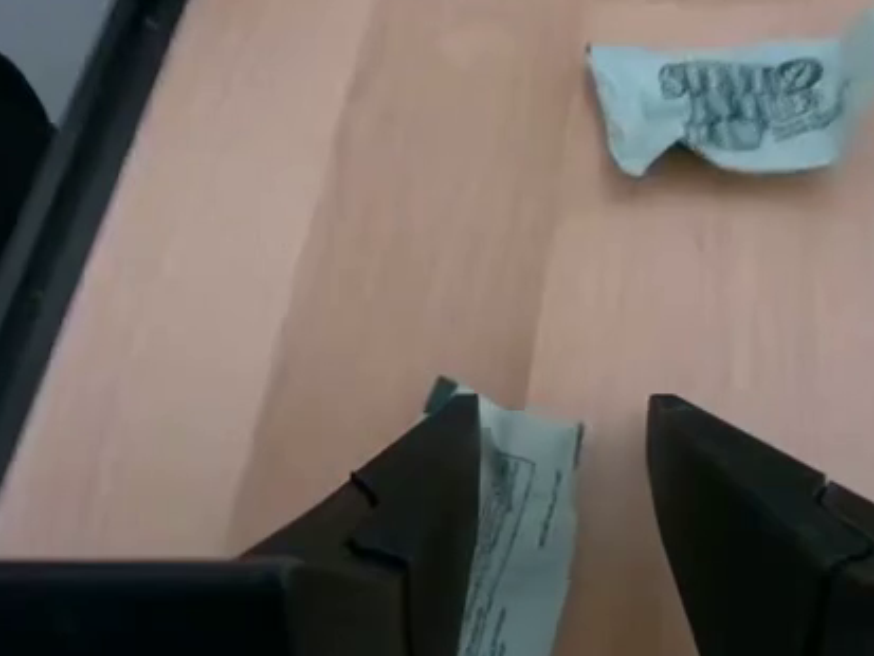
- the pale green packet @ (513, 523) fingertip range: 1.8 centimeters
